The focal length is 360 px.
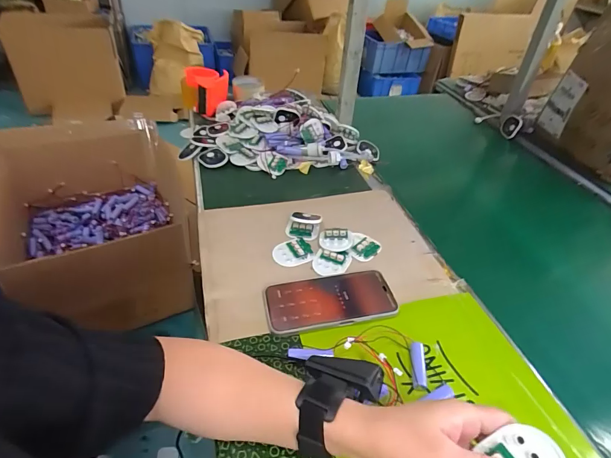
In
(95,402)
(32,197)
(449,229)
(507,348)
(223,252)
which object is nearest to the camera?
(95,402)

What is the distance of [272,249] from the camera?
1.746ft

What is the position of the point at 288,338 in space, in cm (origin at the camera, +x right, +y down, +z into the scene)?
(-2.0, 12.8, 42.4)

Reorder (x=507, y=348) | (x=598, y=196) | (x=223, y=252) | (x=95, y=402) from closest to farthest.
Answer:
(x=95, y=402) → (x=507, y=348) → (x=223, y=252) → (x=598, y=196)

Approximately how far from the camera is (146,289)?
2.129 feet

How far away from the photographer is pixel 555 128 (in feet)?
2.742

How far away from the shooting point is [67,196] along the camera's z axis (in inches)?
33.28

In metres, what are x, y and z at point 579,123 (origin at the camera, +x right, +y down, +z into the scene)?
(0.581, -0.223, 0.771)

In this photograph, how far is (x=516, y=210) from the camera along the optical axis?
881mm

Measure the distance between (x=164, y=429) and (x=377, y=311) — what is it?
86.0 centimetres

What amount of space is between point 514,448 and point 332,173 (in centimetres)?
53.7

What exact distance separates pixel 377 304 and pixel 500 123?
70.8 cm

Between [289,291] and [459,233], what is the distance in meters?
0.711

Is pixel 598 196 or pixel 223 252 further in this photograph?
pixel 598 196

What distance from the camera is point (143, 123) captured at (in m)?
0.939

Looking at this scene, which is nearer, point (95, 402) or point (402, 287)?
point (95, 402)

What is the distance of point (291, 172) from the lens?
0.702 meters

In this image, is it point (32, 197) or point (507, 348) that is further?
point (32, 197)

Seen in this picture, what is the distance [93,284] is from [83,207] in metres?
0.335

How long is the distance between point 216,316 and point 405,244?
29.6 centimetres

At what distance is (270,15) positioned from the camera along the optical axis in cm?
247.0

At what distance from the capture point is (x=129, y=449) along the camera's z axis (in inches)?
38.30

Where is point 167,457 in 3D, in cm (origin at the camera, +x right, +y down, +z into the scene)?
(-36.9, 61.0, 97.2)
